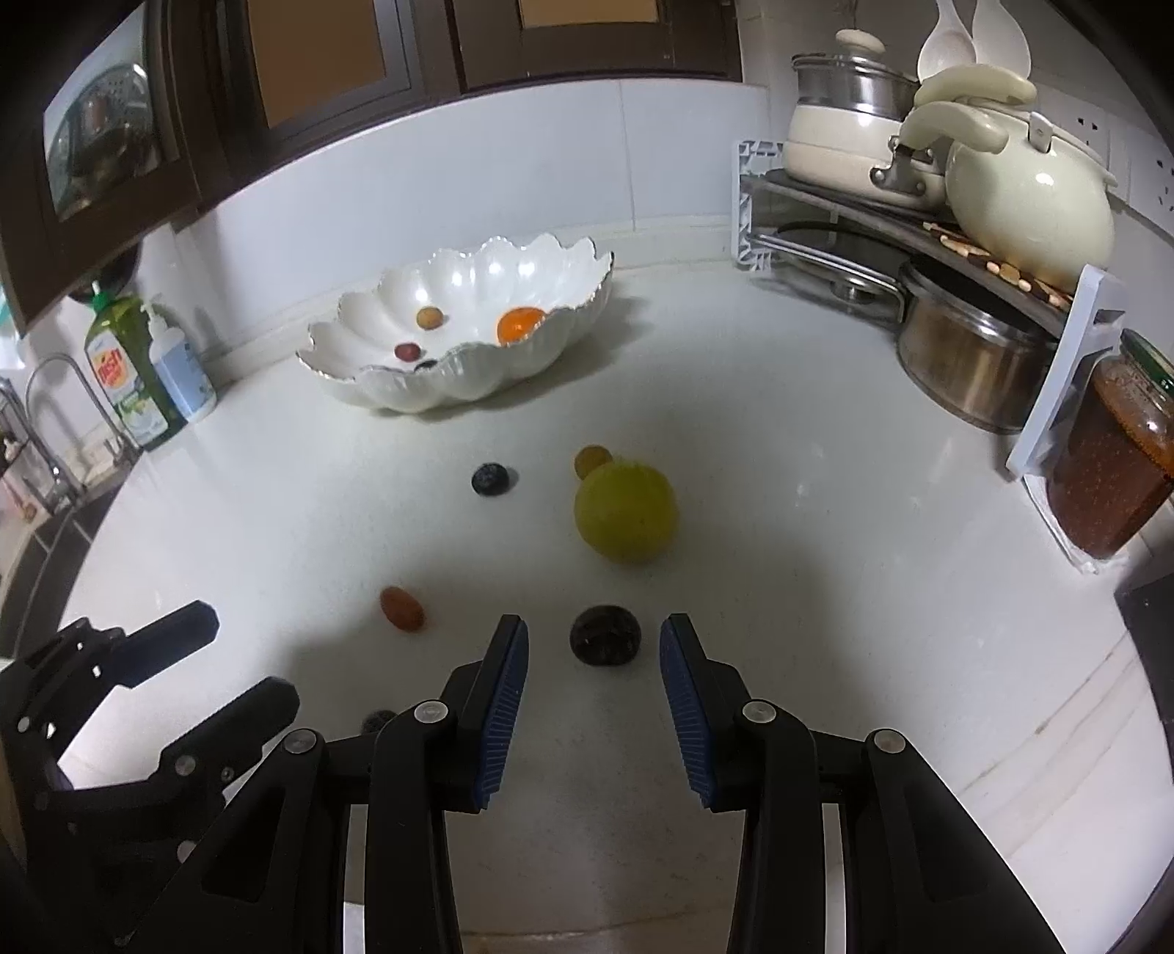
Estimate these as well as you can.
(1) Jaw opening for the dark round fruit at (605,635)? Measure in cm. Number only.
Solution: 3.0
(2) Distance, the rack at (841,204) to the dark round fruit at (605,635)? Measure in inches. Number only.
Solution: 14.8
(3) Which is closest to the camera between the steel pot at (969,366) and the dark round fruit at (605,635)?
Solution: dark round fruit
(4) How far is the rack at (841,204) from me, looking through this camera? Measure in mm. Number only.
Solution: 273
